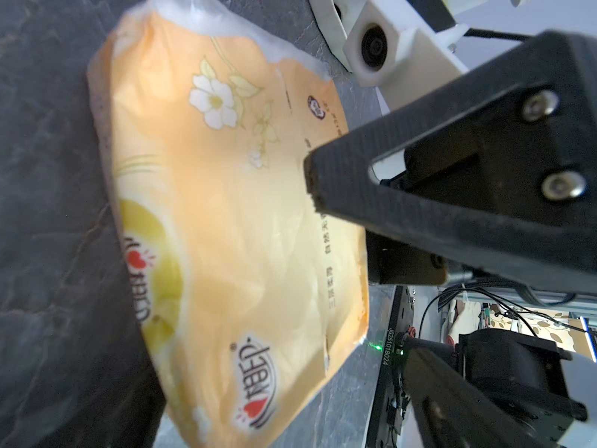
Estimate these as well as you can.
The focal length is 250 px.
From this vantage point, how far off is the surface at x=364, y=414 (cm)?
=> 25
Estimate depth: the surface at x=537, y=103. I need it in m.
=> 0.07
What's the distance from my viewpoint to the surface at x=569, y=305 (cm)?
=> 22
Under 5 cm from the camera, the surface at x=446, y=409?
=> no
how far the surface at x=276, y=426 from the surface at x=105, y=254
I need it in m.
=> 0.08
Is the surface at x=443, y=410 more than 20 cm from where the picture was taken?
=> no
